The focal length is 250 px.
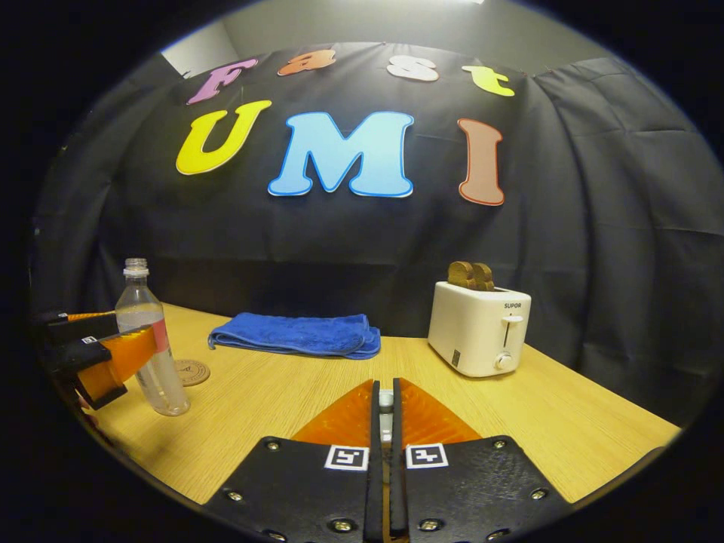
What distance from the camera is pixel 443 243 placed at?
1.844 ft

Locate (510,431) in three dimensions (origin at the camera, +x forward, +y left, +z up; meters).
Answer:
(0.189, -0.176, -0.222)

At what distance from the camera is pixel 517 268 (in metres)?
0.572

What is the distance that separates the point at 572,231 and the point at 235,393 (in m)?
0.869

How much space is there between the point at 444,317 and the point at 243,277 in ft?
1.610

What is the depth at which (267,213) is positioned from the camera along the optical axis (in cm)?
54.4

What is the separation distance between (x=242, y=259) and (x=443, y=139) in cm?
64.2

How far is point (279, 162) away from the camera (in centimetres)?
53.4

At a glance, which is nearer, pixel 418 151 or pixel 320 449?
pixel 320 449

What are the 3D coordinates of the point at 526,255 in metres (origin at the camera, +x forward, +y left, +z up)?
(0.567, -0.460, 0.056)

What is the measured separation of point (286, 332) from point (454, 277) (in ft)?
1.233

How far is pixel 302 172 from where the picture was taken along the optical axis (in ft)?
1.760

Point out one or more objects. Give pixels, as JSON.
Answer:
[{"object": "bottle", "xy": [165, 385]}]

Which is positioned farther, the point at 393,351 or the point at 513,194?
the point at 513,194

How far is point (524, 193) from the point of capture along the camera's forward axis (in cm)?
55.8

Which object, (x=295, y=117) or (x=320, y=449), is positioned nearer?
(x=320, y=449)

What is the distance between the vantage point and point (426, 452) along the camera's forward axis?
0.058 meters

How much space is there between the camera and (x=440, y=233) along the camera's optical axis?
22.04 inches
